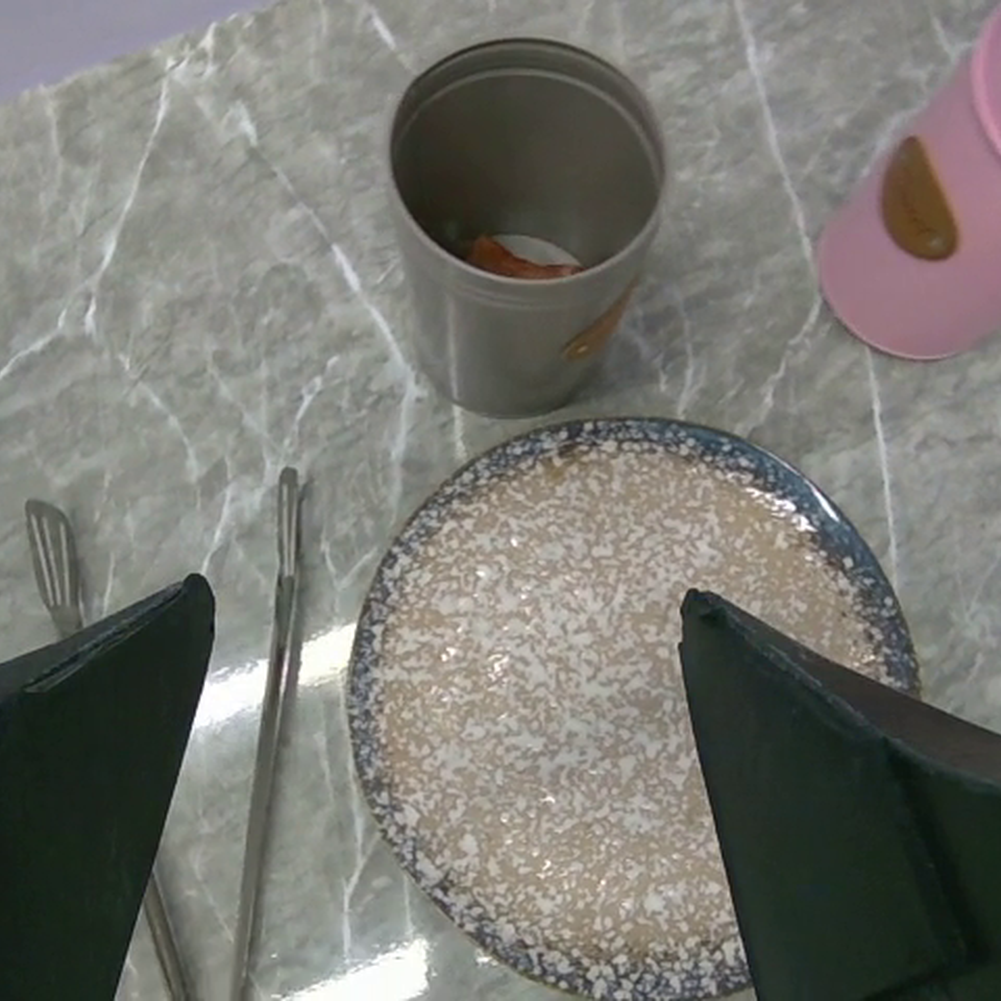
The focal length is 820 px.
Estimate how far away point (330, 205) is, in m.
0.461
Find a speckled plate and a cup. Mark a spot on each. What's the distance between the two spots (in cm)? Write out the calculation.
Speckled plate: pixel (528, 760), depth ≈ 39.3 cm
Cup: pixel (528, 147), depth ≈ 36.3 cm
Difference in the image plane ≈ 28.3 cm
Depth difference = 39.3 − 36.3 = 3.0 cm
Total distance = √(difference in the image plane² + depth difference²) = √(28.3² + 3.0²) = 28.5 cm
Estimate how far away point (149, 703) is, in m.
0.121
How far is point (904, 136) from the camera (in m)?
0.357
